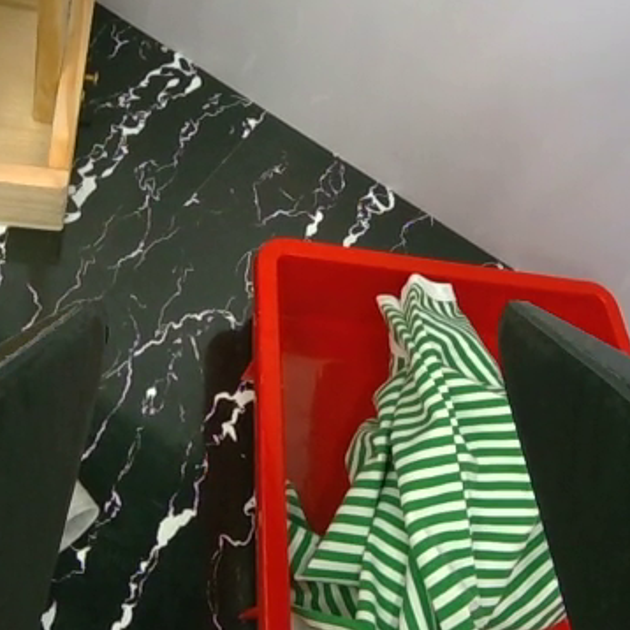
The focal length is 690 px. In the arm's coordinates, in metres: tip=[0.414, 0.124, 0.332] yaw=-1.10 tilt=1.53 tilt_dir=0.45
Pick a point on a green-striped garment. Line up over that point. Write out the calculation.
Green-striped garment: at (432, 551)
Spot straight below the gripper: (117, 589)
Gap right in the image ≈ 0.141 m
Gap up in the image ≈ 0.007 m
Image right, in the arm's axes = (cos(yaw), sin(yaw)) = (cos(-1.10), sin(-1.10)) = (0.454, -0.891)
Image up, in the arm's axes = (-sin(yaw), cos(yaw)) = (0.891, 0.454)
Move = gap right × image right + gap up × image up = 0.141 × (0.454, -0.891) + 0.007 × (0.891, 0.454) = (0.070, -0.122) m
Target = tip + move = (0.414, 0.124) + (0.070, -0.122) = (0.484, 0.002) m
Length of the move = √(0.070² + (-0.122)²) = 0.141 m
Lined up before the move (within 0.02 m)? 0.141 ≥ 0.02, so no
